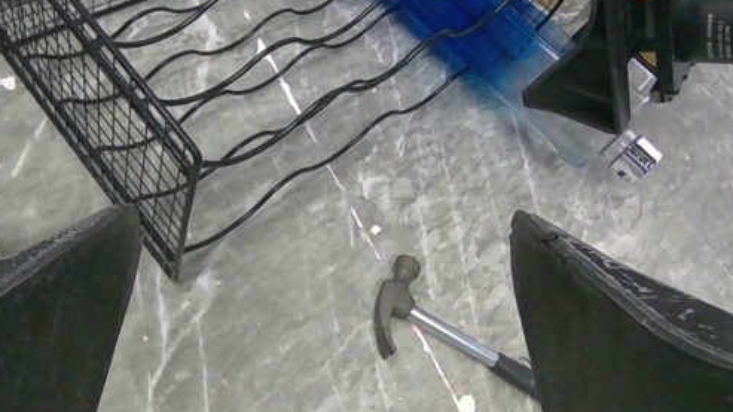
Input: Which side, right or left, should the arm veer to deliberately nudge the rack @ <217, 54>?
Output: left
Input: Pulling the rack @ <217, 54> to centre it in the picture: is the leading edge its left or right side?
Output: right
